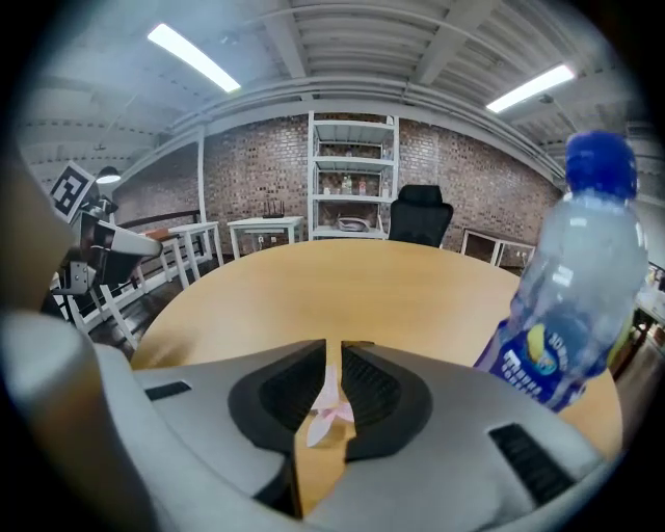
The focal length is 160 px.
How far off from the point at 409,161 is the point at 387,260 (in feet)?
7.456

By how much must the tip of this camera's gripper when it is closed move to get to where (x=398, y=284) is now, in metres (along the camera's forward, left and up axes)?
(0.243, -0.157, 0.007)

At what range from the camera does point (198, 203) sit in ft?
7.644

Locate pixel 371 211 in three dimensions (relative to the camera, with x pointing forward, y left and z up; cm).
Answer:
(220.6, -55.2, 77.2)

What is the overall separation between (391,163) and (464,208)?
5.586 feet

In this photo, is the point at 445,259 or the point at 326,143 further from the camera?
the point at 326,143

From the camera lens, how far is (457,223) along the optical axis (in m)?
2.194

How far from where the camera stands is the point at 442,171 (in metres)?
1.940

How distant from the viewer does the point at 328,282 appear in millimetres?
355

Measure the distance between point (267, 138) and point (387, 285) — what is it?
2.814m

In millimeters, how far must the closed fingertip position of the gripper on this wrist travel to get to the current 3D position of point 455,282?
403

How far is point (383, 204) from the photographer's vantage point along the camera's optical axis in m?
2.147

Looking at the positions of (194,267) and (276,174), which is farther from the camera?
(276,174)

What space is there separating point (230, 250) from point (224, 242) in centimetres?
18.5

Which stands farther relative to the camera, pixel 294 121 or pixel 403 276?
pixel 294 121

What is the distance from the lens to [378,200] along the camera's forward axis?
1606mm

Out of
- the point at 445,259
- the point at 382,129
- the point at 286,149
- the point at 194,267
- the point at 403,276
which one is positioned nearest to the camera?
the point at 403,276

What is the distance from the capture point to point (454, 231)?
2.238 metres

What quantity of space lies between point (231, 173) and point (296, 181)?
1.201 metres

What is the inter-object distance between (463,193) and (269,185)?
3125 millimetres

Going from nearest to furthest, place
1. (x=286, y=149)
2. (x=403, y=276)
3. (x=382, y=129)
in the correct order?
1. (x=403, y=276)
2. (x=382, y=129)
3. (x=286, y=149)

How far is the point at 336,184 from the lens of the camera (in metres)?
2.145

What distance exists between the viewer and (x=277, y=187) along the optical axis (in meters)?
2.223

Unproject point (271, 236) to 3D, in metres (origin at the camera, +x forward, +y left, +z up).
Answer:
(2.405, 0.987, 0.447)

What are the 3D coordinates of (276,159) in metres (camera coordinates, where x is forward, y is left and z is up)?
(2.077, 0.864, 1.600)

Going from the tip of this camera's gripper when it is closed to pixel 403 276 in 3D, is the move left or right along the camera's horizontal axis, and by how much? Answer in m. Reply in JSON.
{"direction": "right", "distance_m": 0.186}
